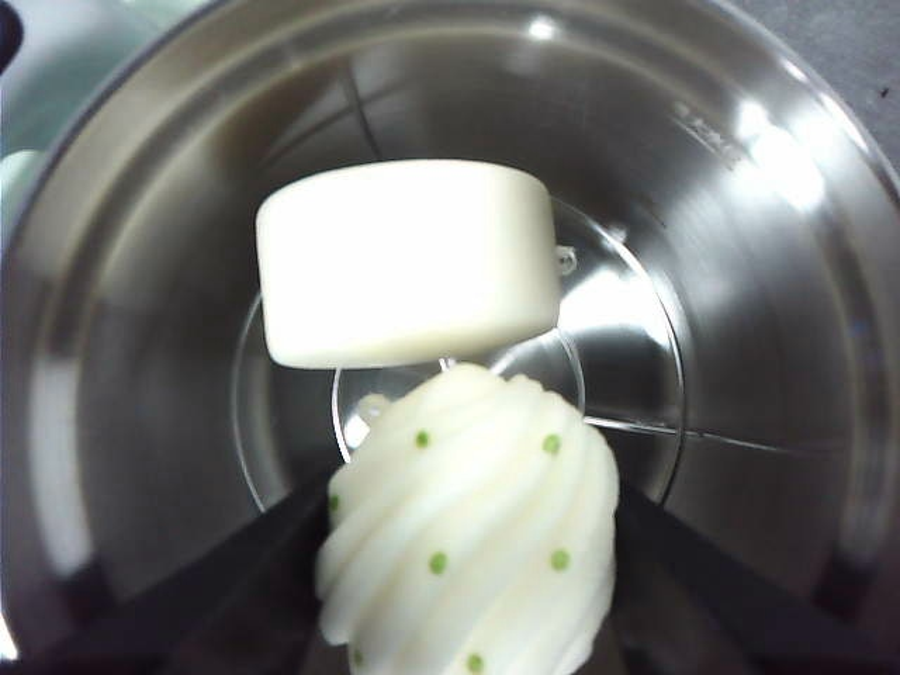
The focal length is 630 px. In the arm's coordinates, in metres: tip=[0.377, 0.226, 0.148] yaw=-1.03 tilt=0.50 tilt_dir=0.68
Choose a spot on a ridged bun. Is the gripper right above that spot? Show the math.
Ridged bun: pixel (471, 540)
Where the gripper would land: (466, 487)
Gap right in the image ≈ 0.002 m
Gap up in the image ≈ -0.004 m
Image right, in the arm's axes = (cos(yaw), sin(yaw)) = (cos(-1.03), sin(-1.03)) = (0.515, -0.857)
Image up, in the arm's axes = (-sin(yaw), cos(yaw)) = (0.857, 0.515)
Move = gap right × image right + gap up × image up = 0.002 × (0.515, -0.857) + (-0.004) × (0.857, 0.515) = (-0.002, -0.004) m
Goal = tip + move = (0.377, 0.226) + (-0.002, -0.004) = (0.375, 0.222) m
Length of the move = √((-0.002)² + (-0.004)²) = 0.004 m
Lined up (within 0.02 m)? 0.004 < 0.02, so yes
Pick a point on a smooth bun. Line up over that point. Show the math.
Smooth bun: pixel (409, 259)
Where the gripper would land: (466, 487)
Gap right in the image ≈ -0.009 m
Gap up in the image ≈ 0.041 m
Image right, in the arm's axes = (cos(yaw), sin(yaw)) = (cos(-1.03), sin(-1.03)) = (0.515, -0.857)
Image up, in the arm's axes = (-sin(yaw), cos(yaw)) = (0.857, 0.515)
Move = gap right × image right + gap up × image up = -0.009 × (0.515, -0.857) + 0.041 × (0.857, 0.515) = (0.031, 0.029) m
Goal = tip + move = (0.377, 0.226) + (0.031, 0.029) = (0.408, 0.255) m
Length of the move = √(0.031² + 0.029²) = 0.042 m
Lined up before the move (within 0.02 m)? 0.042 ≥ 0.02, so no
